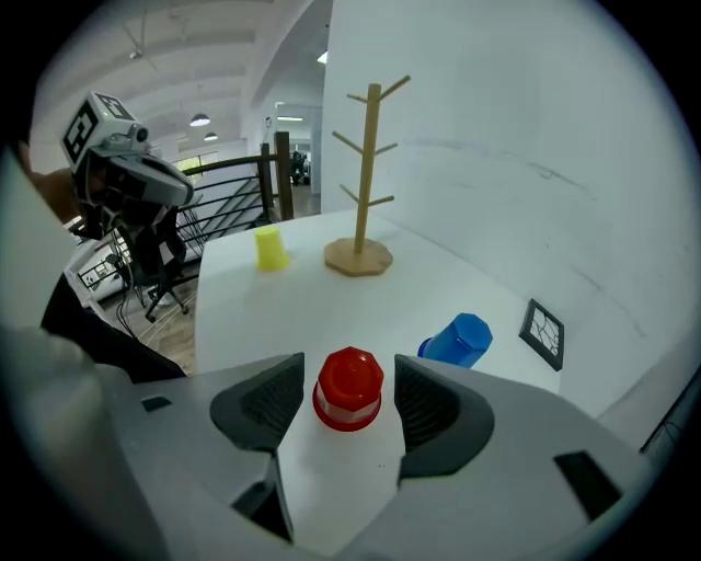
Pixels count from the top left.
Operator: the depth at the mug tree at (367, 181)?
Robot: ~27.9 centimeters
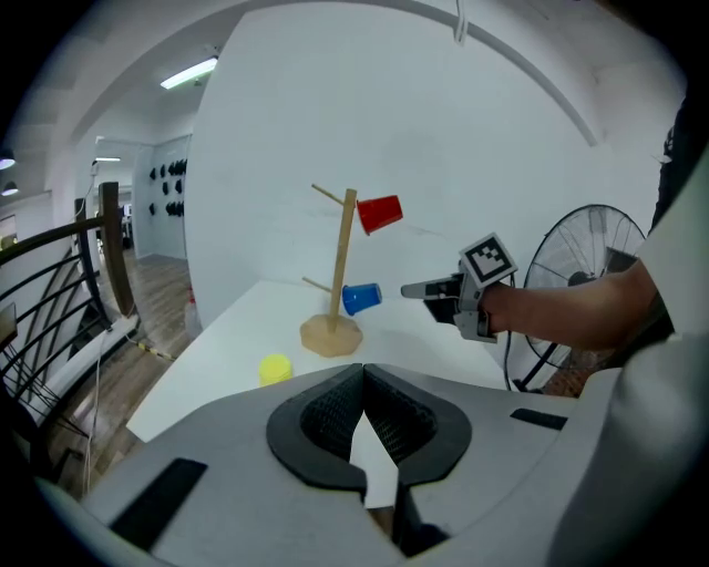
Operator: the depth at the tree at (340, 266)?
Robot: ~34.5 centimeters
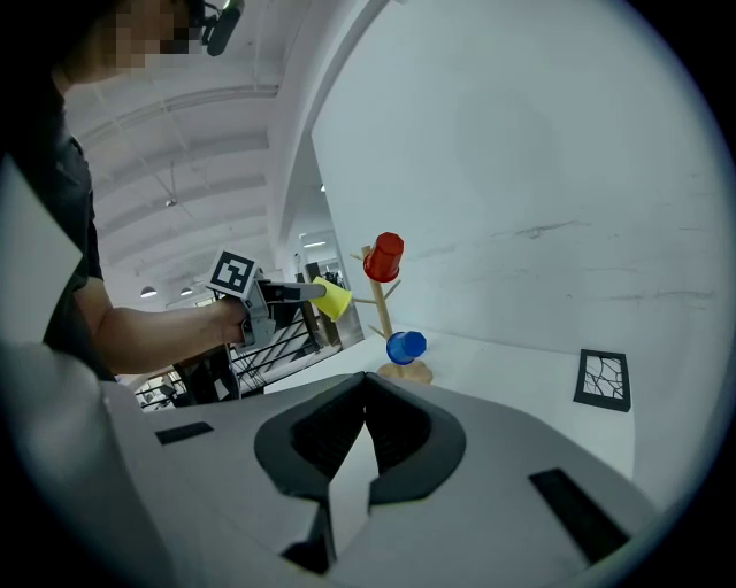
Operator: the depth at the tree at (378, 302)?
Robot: ~38.0 centimeters
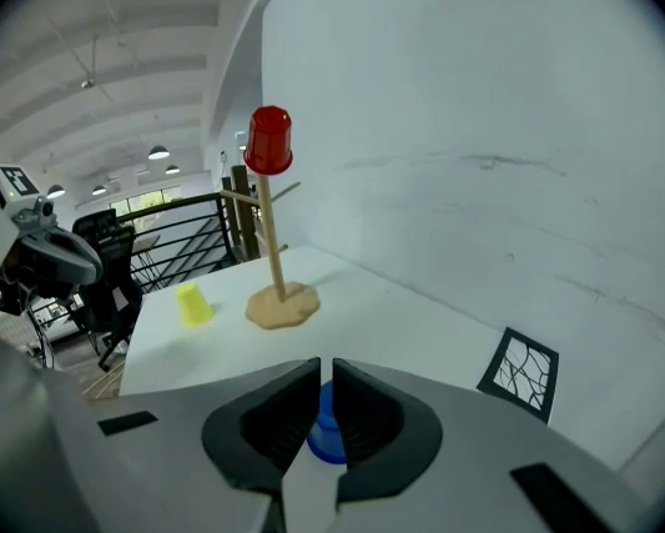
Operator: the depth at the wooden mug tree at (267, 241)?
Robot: ~33.4 centimeters
